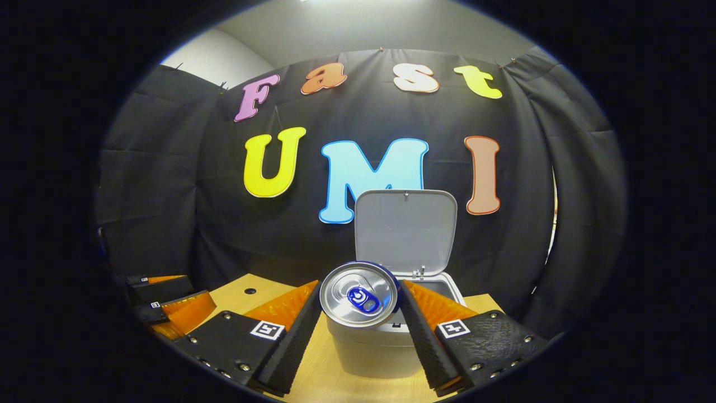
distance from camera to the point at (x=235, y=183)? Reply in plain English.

Measured from the camera, the point at (x=235, y=183) is 63.4 cm away.

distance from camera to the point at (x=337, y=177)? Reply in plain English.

Measured from the camera, the point at (x=337, y=177) is 54.1 cm away.

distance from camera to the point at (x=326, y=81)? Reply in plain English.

Measured from the camera, the point at (x=326, y=81) is 57.7 cm away.

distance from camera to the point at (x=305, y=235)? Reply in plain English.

Measured from the camera, the point at (x=305, y=235) is 59.2 cm away.

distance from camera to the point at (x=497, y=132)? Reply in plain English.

Measured from the camera, the point at (x=497, y=132) is 44.4 cm away.

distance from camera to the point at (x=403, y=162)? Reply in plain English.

Measured from the camera, the point at (x=403, y=162) is 49.8 cm away.

